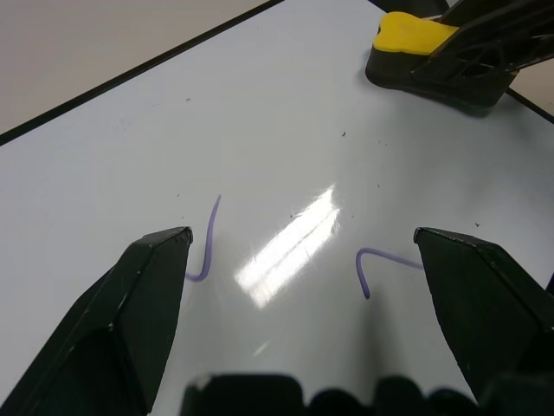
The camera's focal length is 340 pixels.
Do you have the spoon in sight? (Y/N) N.
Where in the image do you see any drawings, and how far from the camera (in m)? (208, 246), 0.13 meters
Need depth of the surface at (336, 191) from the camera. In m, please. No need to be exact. 0.14 meters.
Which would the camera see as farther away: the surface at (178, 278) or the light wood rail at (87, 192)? No light wood rail in this image.
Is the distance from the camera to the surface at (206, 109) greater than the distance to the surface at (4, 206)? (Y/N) Y.
